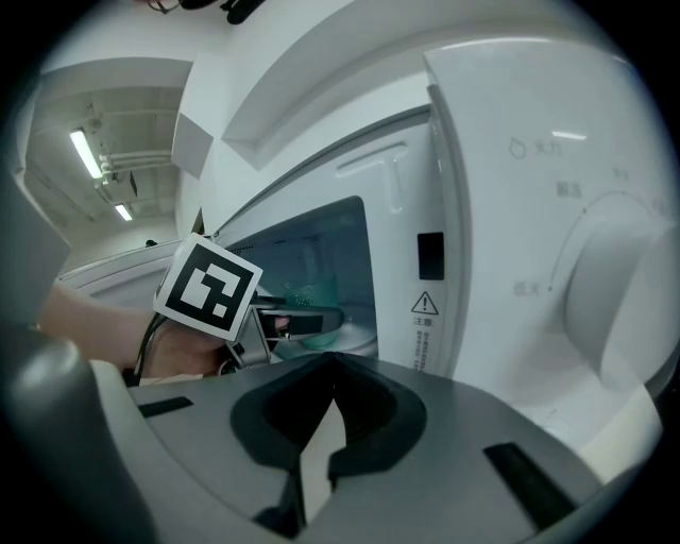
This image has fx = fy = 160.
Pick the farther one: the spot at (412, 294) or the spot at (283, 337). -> the spot at (283, 337)
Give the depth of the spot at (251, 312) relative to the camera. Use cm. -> 13.0 centimeters
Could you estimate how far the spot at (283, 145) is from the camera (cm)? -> 47.1 centimeters
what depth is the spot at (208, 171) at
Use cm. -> 50.8 centimeters
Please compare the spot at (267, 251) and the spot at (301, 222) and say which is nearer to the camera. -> the spot at (301, 222)
